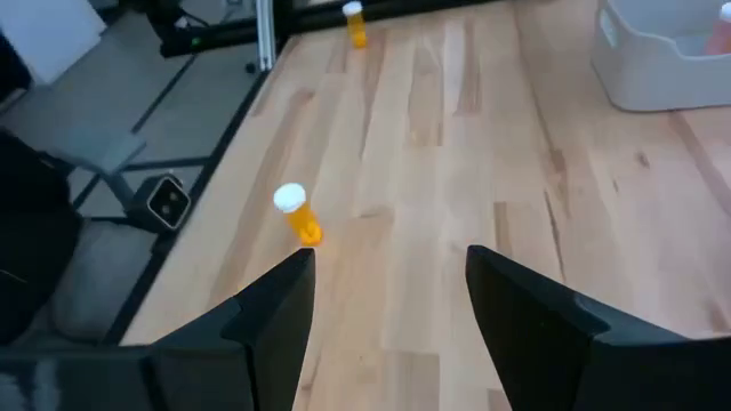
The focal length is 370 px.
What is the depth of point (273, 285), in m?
0.08
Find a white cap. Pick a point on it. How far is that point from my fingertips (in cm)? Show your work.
Where the fingertips would meet: pixel (399, 266), depth ≈ 10.9 cm
White cap: pixel (290, 195), depth ≈ 30.3 cm
Forward = object depth - fingertip depth = 30.3 - 10.9 = 19.4 cm
Right of the fingertips ≈ -6.9 cm
Down from the fingertips ≈ -2.5 cm
Total distance = √(forward² + right² + down²) = √(19.4² + (-6.9)² + (-2.5)²) = 20.7 cm
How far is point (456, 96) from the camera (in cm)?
43.7
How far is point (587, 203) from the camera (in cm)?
30.2
